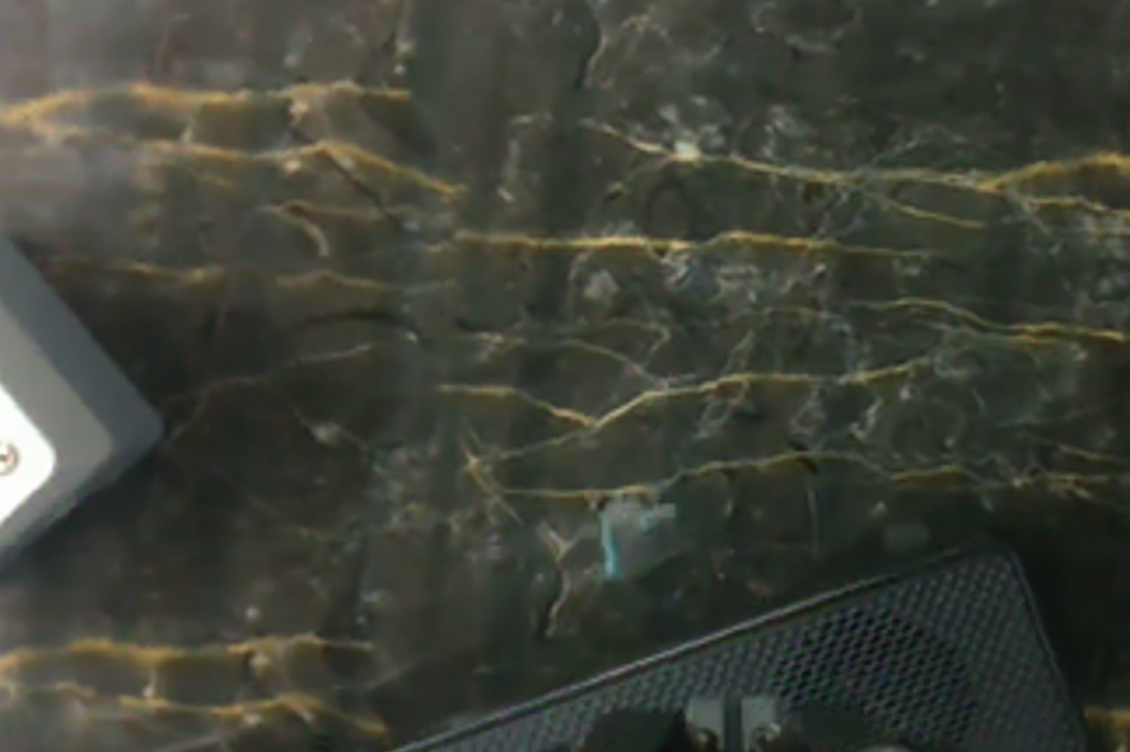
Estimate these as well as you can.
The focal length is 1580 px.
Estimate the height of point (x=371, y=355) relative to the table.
0.0cm

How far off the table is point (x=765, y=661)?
6.2cm

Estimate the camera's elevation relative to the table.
42.1cm

